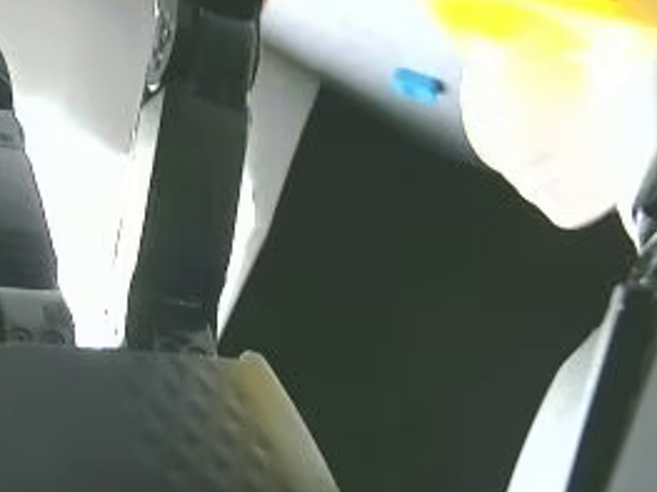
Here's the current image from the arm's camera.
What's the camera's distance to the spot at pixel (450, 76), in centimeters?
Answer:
Around 46.3 cm
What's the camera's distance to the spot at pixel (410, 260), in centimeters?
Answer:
Around 78.1 cm
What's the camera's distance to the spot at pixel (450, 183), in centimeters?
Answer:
Around 80.7 cm
